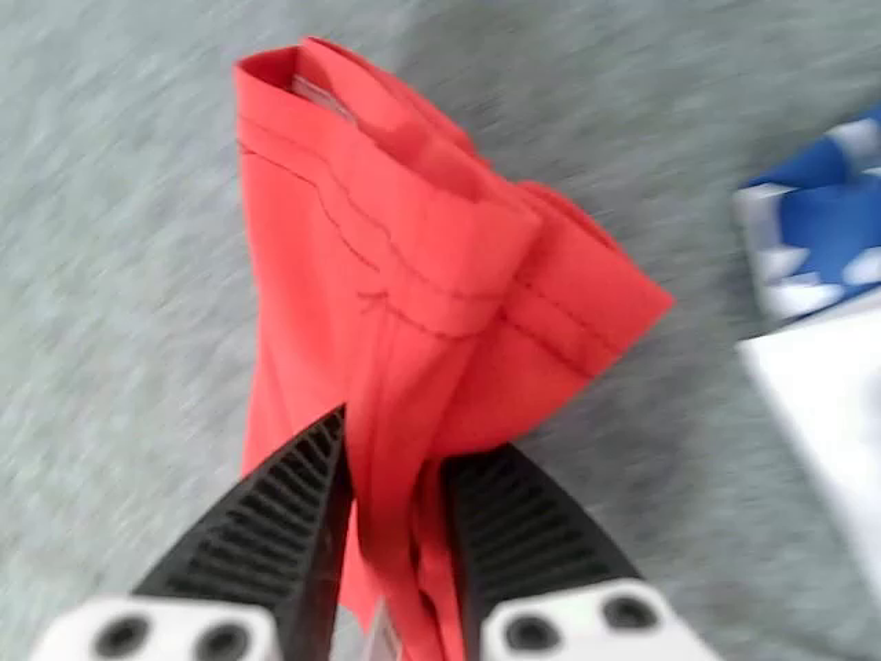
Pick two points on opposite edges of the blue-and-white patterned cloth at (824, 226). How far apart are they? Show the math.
Physical size: about 4.4 cm
Edge pixels: (805, 148), (842, 301)
Size in the image = sqrt((842 - 805)^2 + (301 - 148)^2) = 157 px
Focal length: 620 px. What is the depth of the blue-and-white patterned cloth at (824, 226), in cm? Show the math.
Distance from the camera = focal length * physical size / size in the image = 620 * 4.4 / 157 = 17.4 cm
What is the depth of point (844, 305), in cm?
16.9
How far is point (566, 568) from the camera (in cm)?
8.5
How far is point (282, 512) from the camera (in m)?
0.096
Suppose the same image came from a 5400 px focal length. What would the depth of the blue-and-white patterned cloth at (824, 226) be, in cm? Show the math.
Distance from the camera = focal length * physical size / size in the image = 5400 * 4.4 / 157 = 151.3 cm
